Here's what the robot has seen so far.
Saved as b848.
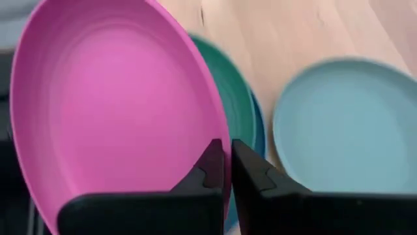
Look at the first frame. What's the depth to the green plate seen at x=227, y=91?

24.6 cm.

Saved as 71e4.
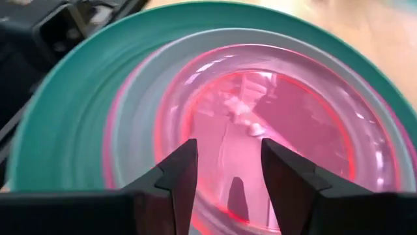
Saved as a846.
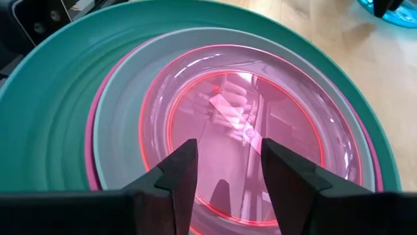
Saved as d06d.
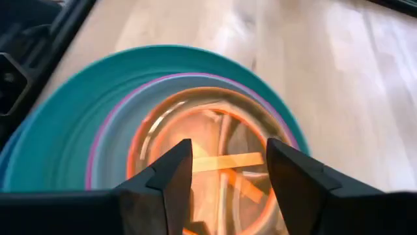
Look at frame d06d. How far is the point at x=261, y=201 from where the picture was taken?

18.9 cm.

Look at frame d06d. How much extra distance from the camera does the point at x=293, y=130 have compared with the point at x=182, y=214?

13.8 cm.

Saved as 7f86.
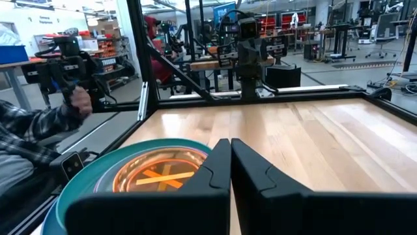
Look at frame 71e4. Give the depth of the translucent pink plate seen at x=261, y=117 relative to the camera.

15.5 cm.

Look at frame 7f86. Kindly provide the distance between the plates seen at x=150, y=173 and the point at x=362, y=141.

43.7 cm.

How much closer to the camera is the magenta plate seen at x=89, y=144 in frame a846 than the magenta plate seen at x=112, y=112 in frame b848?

2.4 cm.

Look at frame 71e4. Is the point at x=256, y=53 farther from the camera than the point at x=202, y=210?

Yes.

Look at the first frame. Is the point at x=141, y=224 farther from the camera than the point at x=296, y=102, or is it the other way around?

The point at x=296, y=102.

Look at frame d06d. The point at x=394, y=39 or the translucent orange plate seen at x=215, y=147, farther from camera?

The point at x=394, y=39.

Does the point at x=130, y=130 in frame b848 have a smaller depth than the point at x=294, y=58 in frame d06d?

Yes.

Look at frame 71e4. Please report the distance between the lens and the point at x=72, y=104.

14.1 cm.

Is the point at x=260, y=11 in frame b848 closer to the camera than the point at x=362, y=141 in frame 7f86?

Yes.

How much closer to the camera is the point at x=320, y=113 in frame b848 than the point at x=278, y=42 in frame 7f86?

32.2 cm.

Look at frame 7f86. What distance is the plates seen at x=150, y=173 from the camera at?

35.6 cm.

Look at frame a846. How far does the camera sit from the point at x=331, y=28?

31.0 cm.

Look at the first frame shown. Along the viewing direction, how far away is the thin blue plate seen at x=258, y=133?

23.3 cm.

